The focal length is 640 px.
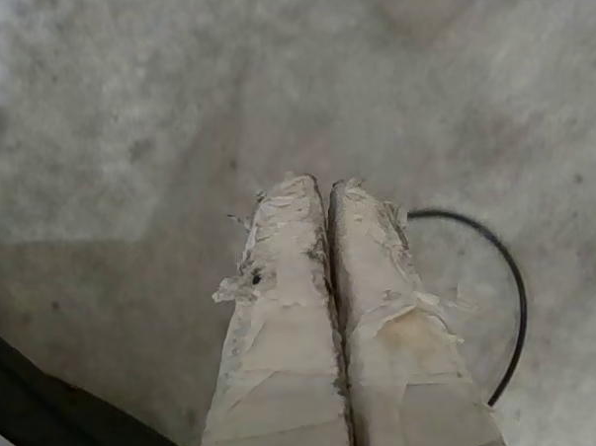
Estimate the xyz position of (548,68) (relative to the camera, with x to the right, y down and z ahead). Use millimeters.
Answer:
(212, -131, 552)

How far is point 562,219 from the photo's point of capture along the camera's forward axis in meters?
0.566

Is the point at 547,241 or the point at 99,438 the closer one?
the point at 99,438

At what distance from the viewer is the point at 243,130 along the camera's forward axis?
0.554 m

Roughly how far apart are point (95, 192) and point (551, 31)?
1.365 feet

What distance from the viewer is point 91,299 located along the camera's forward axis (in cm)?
57.2

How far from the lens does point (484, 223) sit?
565 millimetres

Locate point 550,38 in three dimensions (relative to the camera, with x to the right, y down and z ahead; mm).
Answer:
(212, -156, 550)

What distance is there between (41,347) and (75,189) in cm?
15.2

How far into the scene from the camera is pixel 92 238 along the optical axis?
56.5 cm

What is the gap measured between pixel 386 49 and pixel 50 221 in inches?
13.05

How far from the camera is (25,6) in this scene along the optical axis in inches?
21.43

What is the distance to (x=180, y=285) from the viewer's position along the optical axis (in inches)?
22.43

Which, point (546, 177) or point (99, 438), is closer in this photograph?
point (99, 438)

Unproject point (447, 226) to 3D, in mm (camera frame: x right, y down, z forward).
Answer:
(130, 3, 565)

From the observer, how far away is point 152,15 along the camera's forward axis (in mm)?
544

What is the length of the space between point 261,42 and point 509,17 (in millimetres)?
210

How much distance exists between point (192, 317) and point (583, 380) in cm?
35.8

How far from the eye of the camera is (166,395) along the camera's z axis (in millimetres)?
583

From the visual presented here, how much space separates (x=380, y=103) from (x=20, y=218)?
13.21 inches
